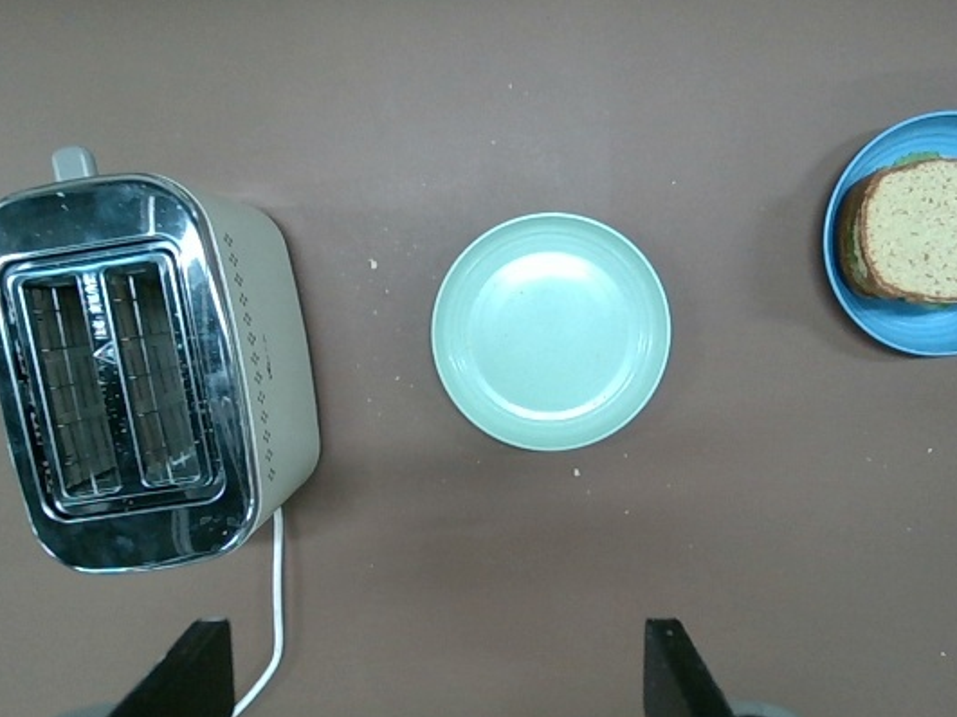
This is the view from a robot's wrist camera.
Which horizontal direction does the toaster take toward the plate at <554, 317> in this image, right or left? Right
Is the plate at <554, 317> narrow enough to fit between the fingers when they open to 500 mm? Yes
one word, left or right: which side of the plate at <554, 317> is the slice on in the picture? Right
